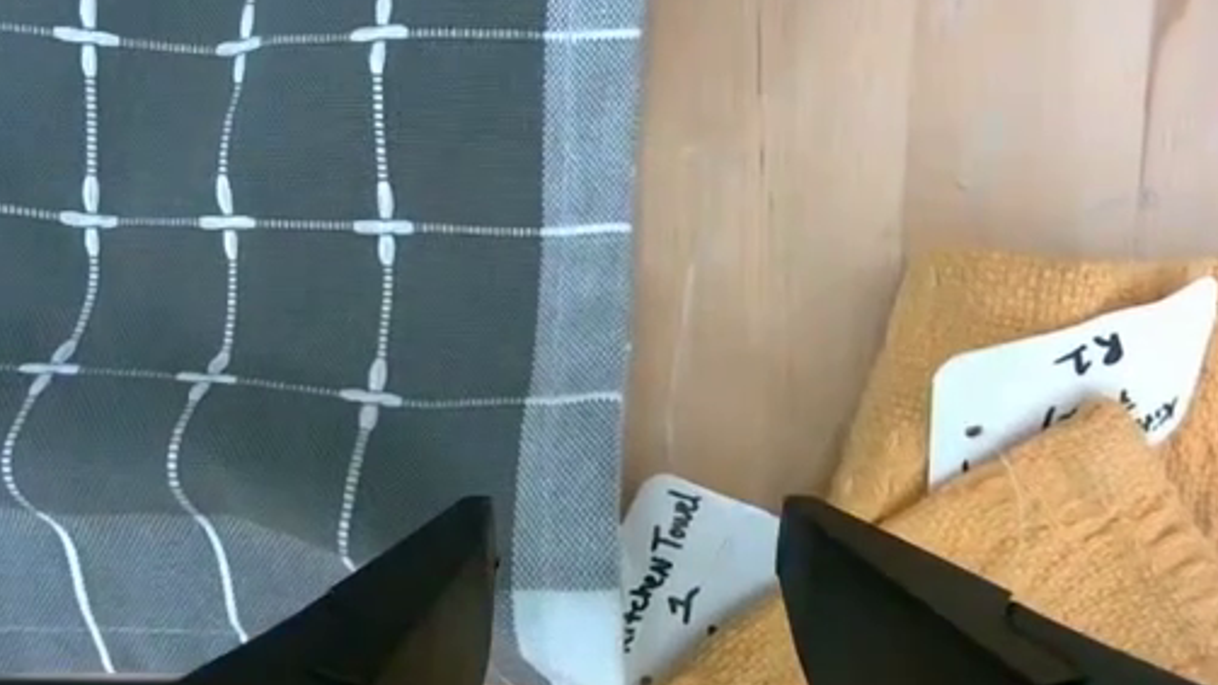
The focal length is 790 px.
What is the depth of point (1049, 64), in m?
0.15
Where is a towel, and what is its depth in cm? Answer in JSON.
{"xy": [1105, 524], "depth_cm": 13.9}
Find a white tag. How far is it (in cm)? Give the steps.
Location: (1127, 357)
Endpoints: (931, 438), (1204, 353)
Apparent span = √((1204 − 931)² + (438 − 353)²) = 286 px
True span ≈ 4.9 cm
Depth = focal length × true span ÷ apparent span = 790 × 4.9 ÷ 286 = 13.5 cm
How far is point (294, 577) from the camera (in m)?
0.15
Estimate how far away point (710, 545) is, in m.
0.16
